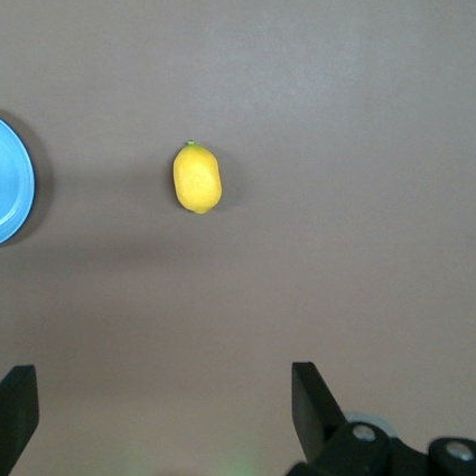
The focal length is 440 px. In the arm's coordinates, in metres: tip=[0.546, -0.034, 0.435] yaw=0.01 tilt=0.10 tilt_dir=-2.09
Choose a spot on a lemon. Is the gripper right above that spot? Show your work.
Lemon: pixel (198, 179)
Going straight down, the gripper lands at: (197, 198)
Gap right in the image ≈ 0.002 m
Gap up in the image ≈ 0.024 m
Image right, in the arm's axes = (cos(yaw), sin(yaw)) = (cos(0.01), sin(0.01)) = (1.000, 0.010)
Image up, in the arm's axes = (-sin(yaw), cos(yaw)) = (-0.010, 1.000)
Move = gap right × image right + gap up × image up = 0.002 × (1.000, 0.010) + 0.024 × (-0.010, 1.000) = (0.002, 0.024) m
New position = tip + move = (0.546, -0.034) + (0.002, 0.024) = (0.548, -0.010) m
Distance to move = √(0.002² + 0.024²) = 0.024 m
Lined up (within 0.02 m)? 0.024 ≥ 0.02, so no
